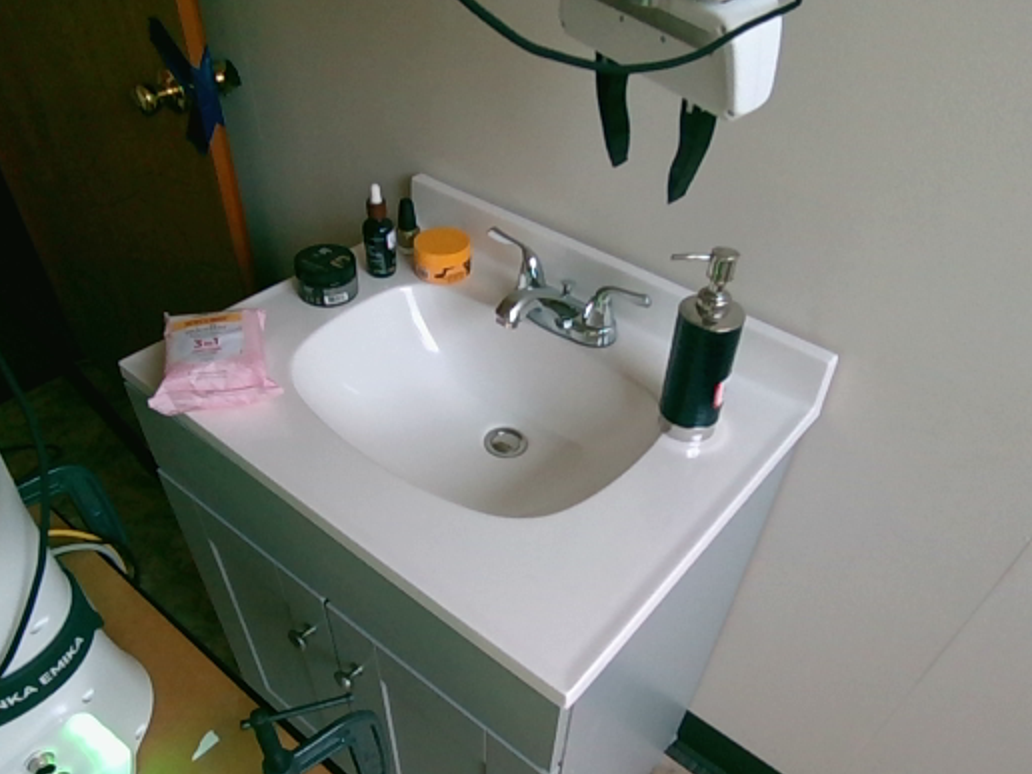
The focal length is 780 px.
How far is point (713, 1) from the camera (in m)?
0.502
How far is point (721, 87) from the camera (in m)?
0.541
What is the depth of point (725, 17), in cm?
50.1
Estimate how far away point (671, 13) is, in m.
0.547
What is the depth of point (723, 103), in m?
0.546
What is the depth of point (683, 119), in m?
0.595
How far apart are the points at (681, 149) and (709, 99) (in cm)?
6.0
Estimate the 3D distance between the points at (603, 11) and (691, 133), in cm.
11.4
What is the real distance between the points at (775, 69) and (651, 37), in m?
0.095
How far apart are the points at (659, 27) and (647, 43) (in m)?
0.018
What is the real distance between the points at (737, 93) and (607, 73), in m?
0.147
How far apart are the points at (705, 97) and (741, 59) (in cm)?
4.6
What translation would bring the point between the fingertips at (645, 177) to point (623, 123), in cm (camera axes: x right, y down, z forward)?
-2.0, -4.6, -0.3
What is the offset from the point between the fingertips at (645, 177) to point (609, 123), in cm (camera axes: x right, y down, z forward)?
-3.3, -4.1, -1.3
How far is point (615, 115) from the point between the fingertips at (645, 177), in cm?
5.7
